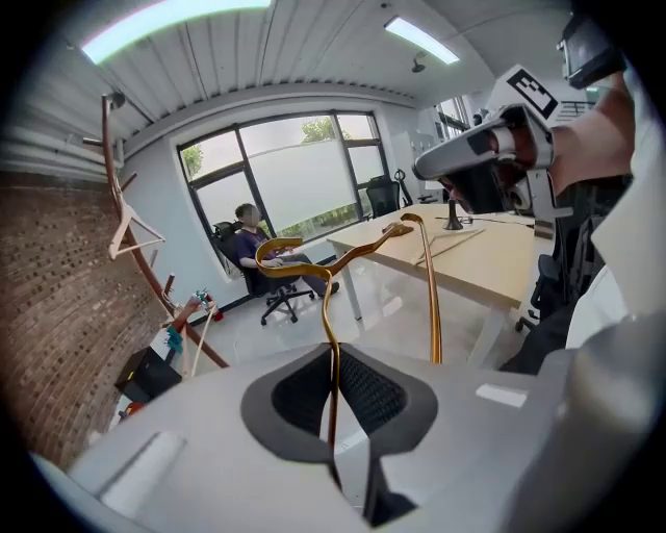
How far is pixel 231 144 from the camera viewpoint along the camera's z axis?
175.3 centimetres

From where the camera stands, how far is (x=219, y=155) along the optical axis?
1.73 meters

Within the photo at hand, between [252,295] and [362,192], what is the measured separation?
2647 mm

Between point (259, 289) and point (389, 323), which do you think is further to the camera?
point (259, 289)

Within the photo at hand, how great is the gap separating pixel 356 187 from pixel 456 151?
3.02 meters

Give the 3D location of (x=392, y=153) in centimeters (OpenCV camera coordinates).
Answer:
(121.0, -222.3, 262.5)

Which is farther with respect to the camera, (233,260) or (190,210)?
(190,210)

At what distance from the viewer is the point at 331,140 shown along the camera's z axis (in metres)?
2.38

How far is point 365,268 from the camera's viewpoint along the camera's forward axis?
208.3 cm

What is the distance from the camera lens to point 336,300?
64.40 inches

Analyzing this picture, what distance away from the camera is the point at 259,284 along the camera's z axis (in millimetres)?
1415

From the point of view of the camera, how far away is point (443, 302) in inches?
44.73

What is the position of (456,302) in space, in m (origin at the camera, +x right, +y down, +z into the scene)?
(1.033, 0.314, 1.085)

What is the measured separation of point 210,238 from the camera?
77.66 inches

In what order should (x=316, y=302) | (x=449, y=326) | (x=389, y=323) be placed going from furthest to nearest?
(x=316, y=302)
(x=389, y=323)
(x=449, y=326)

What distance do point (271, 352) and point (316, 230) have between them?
6.812ft

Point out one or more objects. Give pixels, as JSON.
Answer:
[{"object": "coat stand", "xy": [134, 256]}, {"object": "gold wire hanger", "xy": [326, 313]}]

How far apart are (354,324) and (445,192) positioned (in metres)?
3.73
